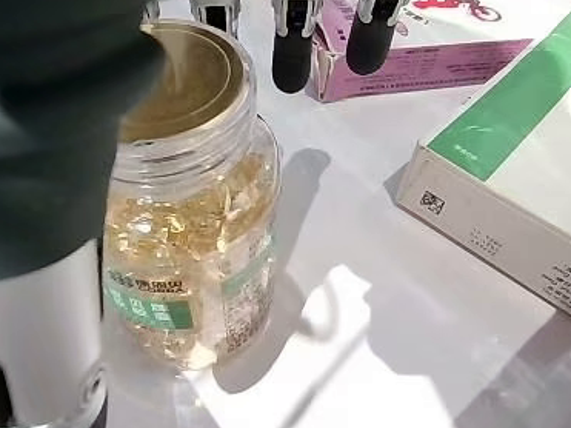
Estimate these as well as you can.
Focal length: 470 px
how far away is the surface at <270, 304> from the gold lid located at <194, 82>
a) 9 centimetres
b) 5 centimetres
a

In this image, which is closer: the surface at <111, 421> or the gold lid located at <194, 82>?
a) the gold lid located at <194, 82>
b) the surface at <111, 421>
a

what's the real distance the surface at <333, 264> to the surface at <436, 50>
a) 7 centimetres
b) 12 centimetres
b

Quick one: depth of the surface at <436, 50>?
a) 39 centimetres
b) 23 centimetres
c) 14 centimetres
b

